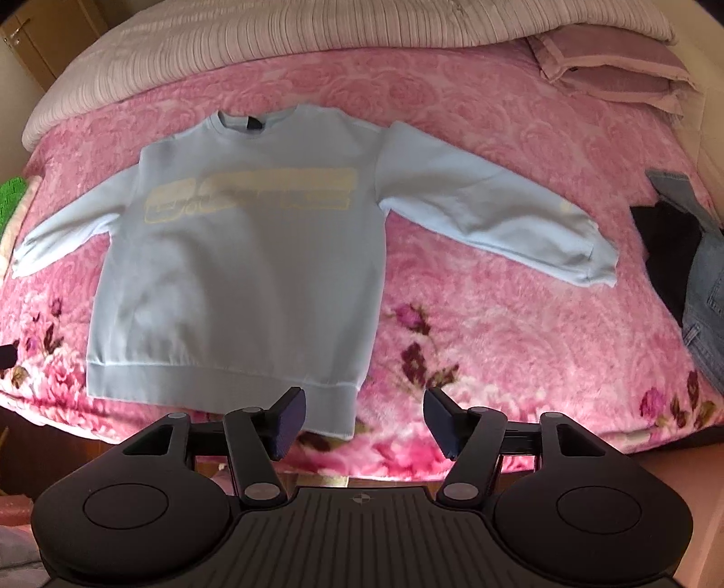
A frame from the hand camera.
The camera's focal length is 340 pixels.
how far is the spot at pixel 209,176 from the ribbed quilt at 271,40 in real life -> 41.3 centimeters
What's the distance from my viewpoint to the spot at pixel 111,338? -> 40.6 centimeters
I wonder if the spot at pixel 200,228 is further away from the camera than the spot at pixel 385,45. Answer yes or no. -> no
